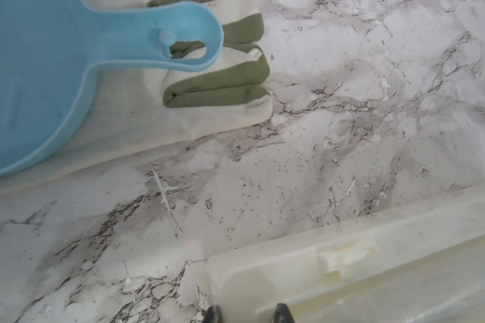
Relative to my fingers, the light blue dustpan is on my left.
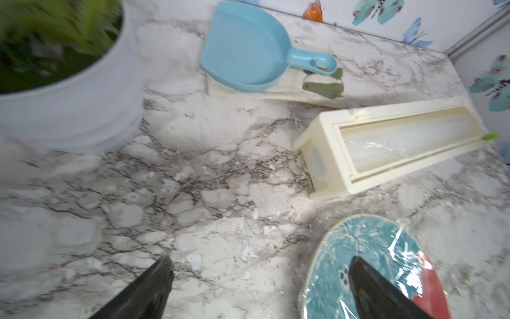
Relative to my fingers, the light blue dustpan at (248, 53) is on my left.
